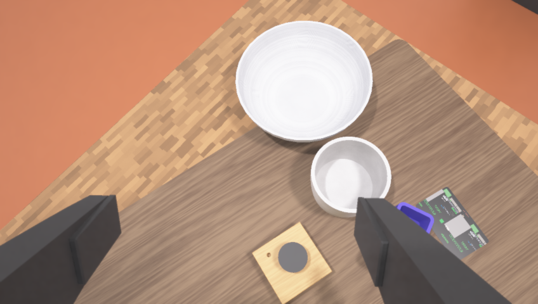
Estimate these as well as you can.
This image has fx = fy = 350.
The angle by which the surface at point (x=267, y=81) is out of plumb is 54 degrees.
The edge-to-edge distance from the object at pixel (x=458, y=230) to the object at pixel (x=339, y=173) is 5.6 cm.
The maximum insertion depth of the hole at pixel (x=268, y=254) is 0.9 cm.
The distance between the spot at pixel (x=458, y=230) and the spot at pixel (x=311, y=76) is 30.1 cm.
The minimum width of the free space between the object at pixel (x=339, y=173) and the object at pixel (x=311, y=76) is 0.8 cm.
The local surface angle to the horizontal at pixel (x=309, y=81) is 1 degree.
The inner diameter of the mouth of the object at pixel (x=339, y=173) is 8.8 cm.
